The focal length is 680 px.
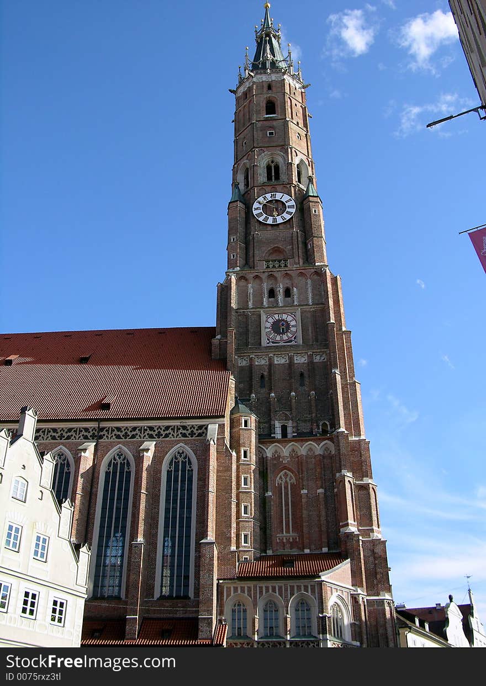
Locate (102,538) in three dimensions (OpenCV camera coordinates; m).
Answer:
(-7.55, 10.50, 36.44)

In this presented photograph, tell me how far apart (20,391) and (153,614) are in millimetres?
16539

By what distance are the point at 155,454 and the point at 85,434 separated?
453 centimetres

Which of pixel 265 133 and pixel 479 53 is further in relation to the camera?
pixel 265 133

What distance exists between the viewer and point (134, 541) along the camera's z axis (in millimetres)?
35062

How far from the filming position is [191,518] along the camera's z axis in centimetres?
3641

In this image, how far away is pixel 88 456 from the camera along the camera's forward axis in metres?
38.2

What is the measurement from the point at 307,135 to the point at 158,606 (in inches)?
1586

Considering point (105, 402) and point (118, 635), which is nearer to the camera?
point (118, 635)

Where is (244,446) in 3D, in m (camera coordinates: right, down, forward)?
(0.08, 5.99, 39.31)

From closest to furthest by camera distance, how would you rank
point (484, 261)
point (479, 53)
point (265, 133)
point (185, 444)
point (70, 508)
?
1. point (484, 261)
2. point (479, 53)
3. point (70, 508)
4. point (185, 444)
5. point (265, 133)

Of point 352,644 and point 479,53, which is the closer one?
point 479,53

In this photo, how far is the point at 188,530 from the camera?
36.2 meters

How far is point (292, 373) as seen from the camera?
43750 millimetres

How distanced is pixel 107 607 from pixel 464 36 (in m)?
31.2

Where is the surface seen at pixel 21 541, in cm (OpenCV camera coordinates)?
(-936, 837, 2864)

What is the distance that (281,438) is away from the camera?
134ft

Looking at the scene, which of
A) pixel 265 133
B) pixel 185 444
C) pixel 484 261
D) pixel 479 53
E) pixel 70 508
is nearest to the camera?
pixel 484 261

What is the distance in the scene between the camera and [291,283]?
157ft

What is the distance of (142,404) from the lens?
40594 mm

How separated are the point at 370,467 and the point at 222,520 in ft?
30.0

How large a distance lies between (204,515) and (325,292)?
17.9 meters

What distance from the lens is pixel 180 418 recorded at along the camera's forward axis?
39219mm
